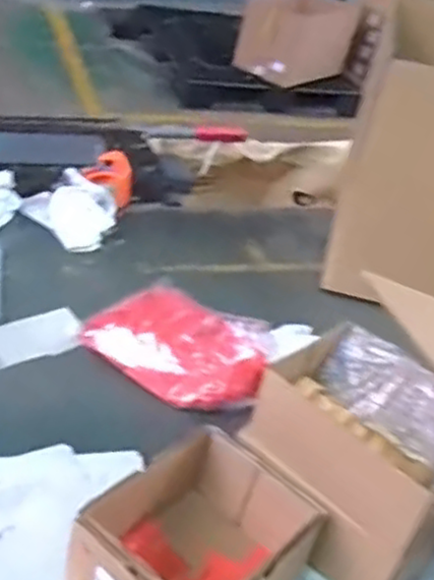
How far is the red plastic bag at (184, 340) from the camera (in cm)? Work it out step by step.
Opposite edges: (83, 323), (256, 397)
Real size ≈ 24.8 cm
Size in pixels = √((256 − 83)² + (397 − 323)²) = 188 px
Focal length ≈ 720 px
Distance from the camera = focal length × real size / size in pixels = 720 × 24.8 / 188 = 95.0 cm
